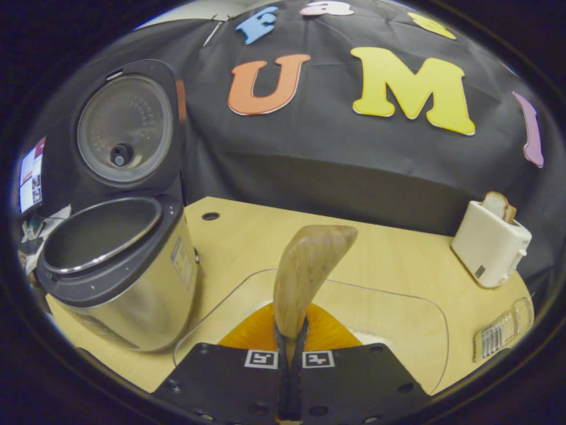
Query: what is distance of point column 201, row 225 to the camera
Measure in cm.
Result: I'd say 49.2 cm.
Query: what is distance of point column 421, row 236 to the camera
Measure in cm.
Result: I'd say 45.6 cm.
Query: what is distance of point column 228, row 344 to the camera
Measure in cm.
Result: I'd say 7.3 cm.
